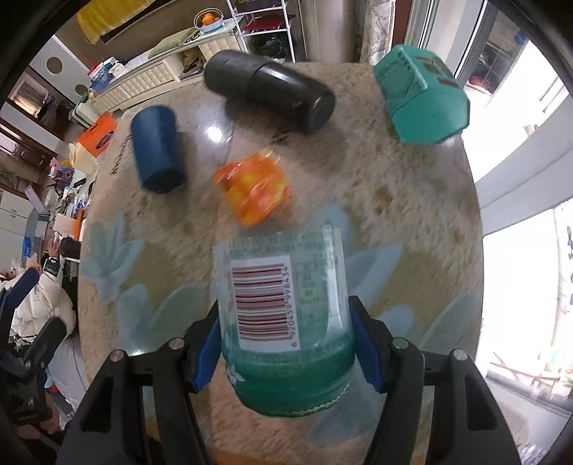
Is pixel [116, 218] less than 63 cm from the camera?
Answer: Yes.
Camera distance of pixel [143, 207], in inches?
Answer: Roughly 11.5 in.
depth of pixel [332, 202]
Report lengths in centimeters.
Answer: Roughly 24.8 cm.
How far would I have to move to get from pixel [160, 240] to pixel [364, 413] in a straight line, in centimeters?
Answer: Roughly 35.7 cm.
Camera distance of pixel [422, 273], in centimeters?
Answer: Roughly 22.0 cm.
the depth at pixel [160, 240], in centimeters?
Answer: Roughly 27.5 cm.
